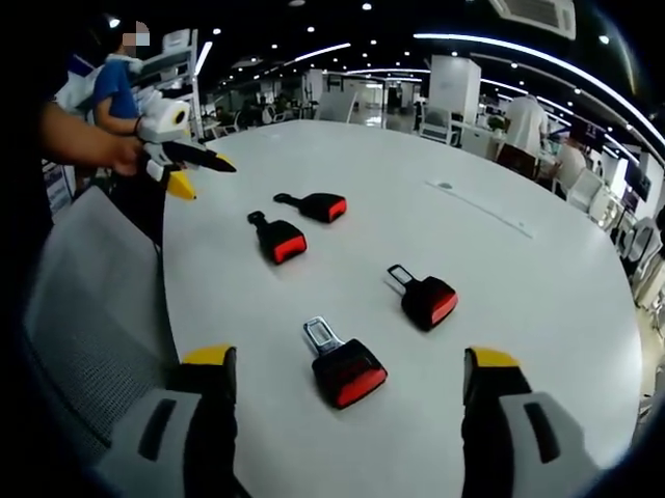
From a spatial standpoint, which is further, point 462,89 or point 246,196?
point 462,89

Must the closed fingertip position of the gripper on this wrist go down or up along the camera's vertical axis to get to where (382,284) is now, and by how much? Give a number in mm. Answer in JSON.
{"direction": "up", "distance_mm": 25}

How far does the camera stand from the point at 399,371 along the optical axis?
0.572ft

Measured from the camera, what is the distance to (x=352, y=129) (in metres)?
1.12

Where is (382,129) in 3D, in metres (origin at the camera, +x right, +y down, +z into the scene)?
(0.254, -0.755, 1.158)

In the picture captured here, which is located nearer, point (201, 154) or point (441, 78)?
point (201, 154)

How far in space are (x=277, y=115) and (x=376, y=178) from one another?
5.28m

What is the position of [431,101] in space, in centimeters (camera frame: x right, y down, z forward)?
(214.5, -361.6, 393.6)

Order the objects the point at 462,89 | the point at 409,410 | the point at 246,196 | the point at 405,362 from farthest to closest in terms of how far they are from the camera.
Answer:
1. the point at 462,89
2. the point at 246,196
3. the point at 405,362
4. the point at 409,410

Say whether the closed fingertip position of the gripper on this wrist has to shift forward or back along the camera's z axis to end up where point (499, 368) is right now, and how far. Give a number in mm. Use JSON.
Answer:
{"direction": "back", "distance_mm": 56}

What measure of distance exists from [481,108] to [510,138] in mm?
4048

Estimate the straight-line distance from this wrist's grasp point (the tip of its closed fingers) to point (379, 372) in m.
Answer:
0.05

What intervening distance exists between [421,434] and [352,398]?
7.0cm

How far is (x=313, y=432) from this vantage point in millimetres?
134

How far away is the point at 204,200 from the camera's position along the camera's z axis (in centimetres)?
45.0

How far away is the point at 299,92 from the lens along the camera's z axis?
5.44m

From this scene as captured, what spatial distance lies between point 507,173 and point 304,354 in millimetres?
959

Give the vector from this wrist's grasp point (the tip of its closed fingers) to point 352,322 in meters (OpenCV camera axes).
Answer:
(0.008, 0.008, 0.092)

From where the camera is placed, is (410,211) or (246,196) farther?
(246,196)

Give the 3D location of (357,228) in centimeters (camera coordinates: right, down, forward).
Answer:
(2.7, -4.0, 34.3)

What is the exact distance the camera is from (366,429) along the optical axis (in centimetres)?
13.5

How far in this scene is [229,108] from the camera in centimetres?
486.6

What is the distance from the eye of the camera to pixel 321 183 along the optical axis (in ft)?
1.58

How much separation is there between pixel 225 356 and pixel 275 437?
0.11 meters

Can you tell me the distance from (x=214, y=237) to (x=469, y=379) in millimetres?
388

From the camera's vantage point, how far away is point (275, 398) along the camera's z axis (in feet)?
0.51

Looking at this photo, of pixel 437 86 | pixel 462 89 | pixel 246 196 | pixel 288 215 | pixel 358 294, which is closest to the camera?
pixel 358 294
